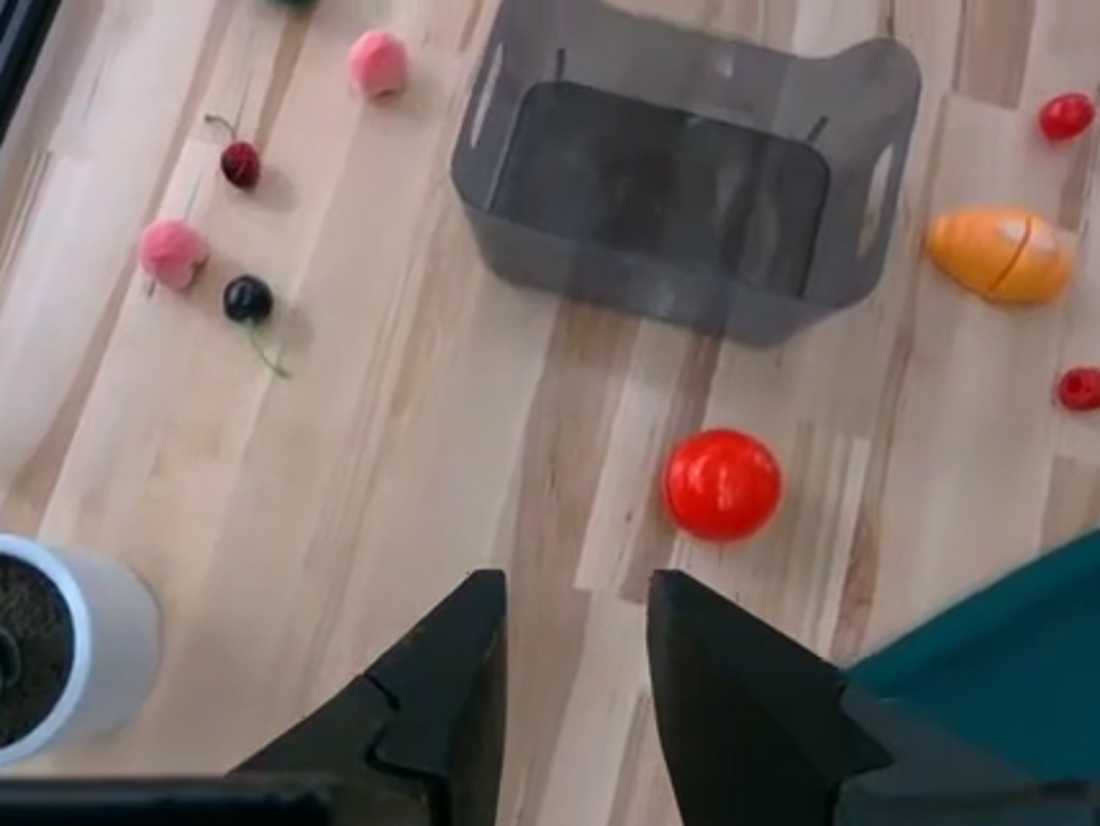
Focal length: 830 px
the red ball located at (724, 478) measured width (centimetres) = 5.5
